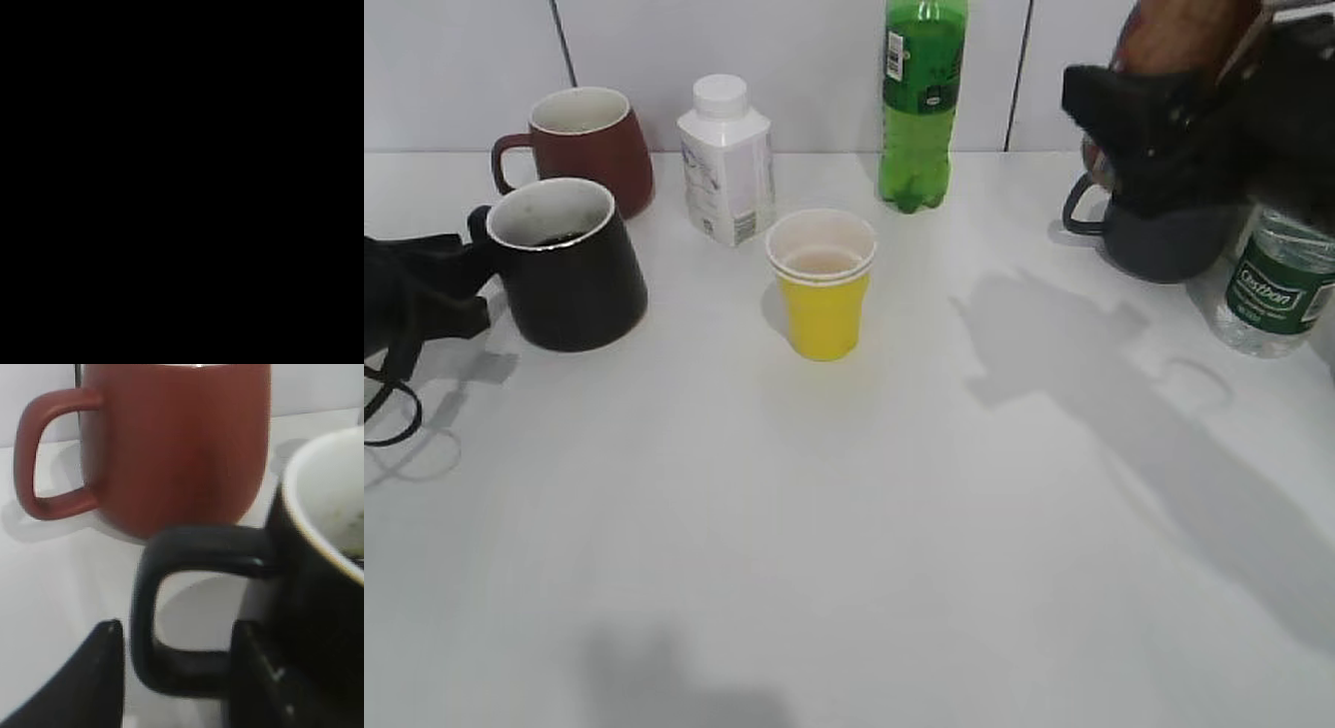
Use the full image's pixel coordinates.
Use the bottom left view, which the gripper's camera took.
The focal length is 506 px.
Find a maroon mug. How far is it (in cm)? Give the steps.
Location: (166, 419)
Opposite edges: (22, 416), (268, 433)
Size in pixels = sqrt((268 - 22)^2 + (433 - 416)^2) = 247 px
True size: about 10.5 cm
Distance from the camera = focal length * true size / size in pixels = 506 * 10.5 / 247 = 21.5 cm
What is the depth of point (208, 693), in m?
0.138
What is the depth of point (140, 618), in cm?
12.5
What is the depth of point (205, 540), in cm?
11.8
